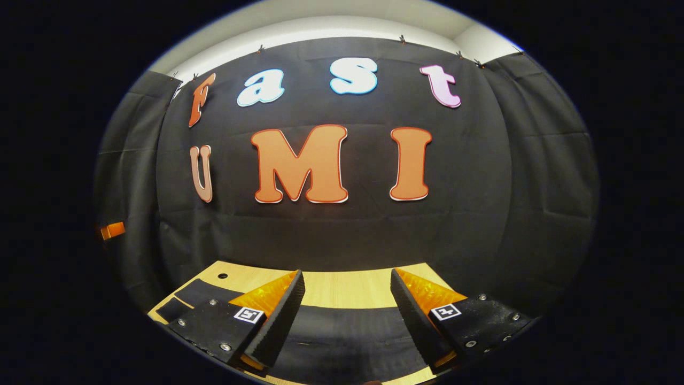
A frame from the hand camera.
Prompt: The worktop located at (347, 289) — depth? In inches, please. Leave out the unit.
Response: 22.5

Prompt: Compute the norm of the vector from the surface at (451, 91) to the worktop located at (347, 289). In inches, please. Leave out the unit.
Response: 41.7

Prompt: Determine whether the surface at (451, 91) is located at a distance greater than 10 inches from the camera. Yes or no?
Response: yes

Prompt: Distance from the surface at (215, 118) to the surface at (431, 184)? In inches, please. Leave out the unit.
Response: 40.2

